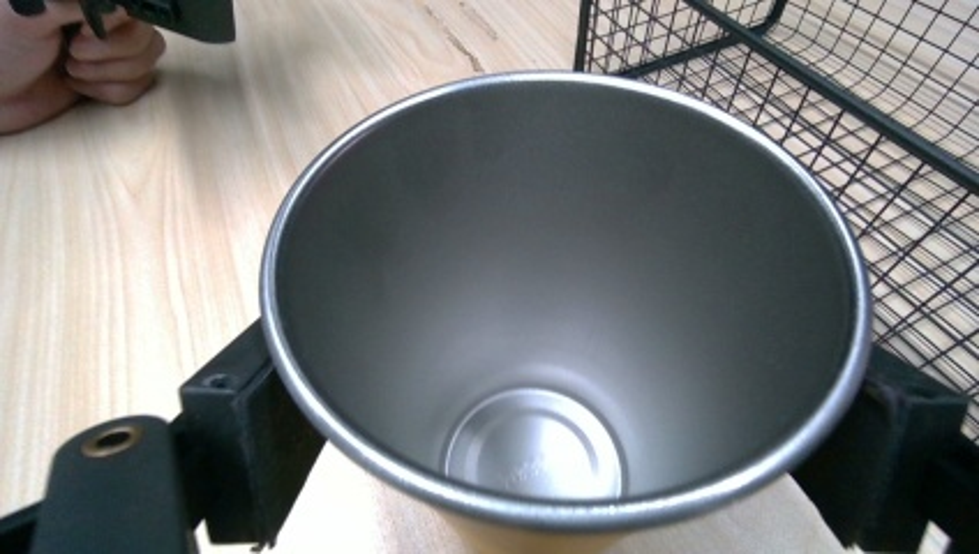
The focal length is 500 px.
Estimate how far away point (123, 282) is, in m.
0.212
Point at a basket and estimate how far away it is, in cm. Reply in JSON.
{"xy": [855, 49], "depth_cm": 28.9}
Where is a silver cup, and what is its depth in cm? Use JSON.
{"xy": [566, 298], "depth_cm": 12.6}
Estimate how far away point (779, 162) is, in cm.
7.6
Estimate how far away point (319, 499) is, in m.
0.160
